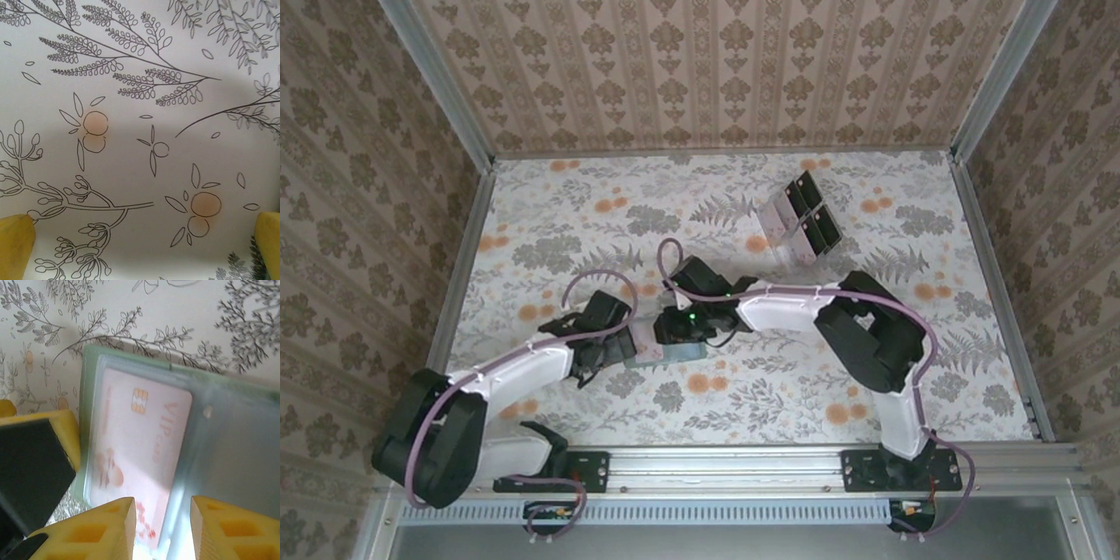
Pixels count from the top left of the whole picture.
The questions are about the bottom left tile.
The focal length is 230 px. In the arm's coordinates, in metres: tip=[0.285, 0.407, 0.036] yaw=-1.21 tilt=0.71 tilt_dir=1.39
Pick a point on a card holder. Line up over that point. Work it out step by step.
Card holder: pixel (252, 455)
Spot straight below the gripper: (187, 490)
Error right in the picture ≈ 0.029 m
Error up in the picture ≈ 0.021 m
Picture right, in the arm's axes = (cos(yaw), sin(yaw)) = (cos(-1.21), sin(-1.21)) = (0.353, -0.936)
Picture up, in the arm's axes = (-sin(yaw), cos(yaw)) = (0.936, 0.353)
Move = error right × picture right + error up × picture up = 0.029 × (0.353, -0.936) + 0.021 × (0.936, 0.353) = (0.030, -0.020) m
Target = tip + move = (0.285, 0.407) + (0.030, -0.020) = (0.315, 0.387) m
Length of the move = √(0.030² + (-0.020)²) = 0.036 m
Lined up before the move (within 0.02 m)? 0.036 ≥ 0.02, so no
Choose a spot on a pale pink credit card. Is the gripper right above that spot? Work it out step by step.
Pale pink credit card: pixel (138, 440)
Spot straight below the gripper: (187, 490)
Error right in the picture ≈ -0.028 m
Error up in the picture ≈ 0.021 m
Picture right, in the arm's axes = (cos(yaw), sin(yaw)) = (cos(-1.21), sin(-1.21)) = (0.353, -0.936)
Picture up, in the arm's axes = (-sin(yaw), cos(yaw)) = (0.936, 0.353)
Move = error right × picture right + error up × picture up = -0.028 × (0.353, -0.936) + 0.021 × (0.936, 0.353) = (0.010, 0.034) m
Target = tip + move = (0.285, 0.407) + (0.010, 0.034) = (0.295, 0.441) m
Length of the move = √(0.010² + 0.034²) = 0.035 m
Lined up (within 0.02 m)? 0.035 ≥ 0.02, so no
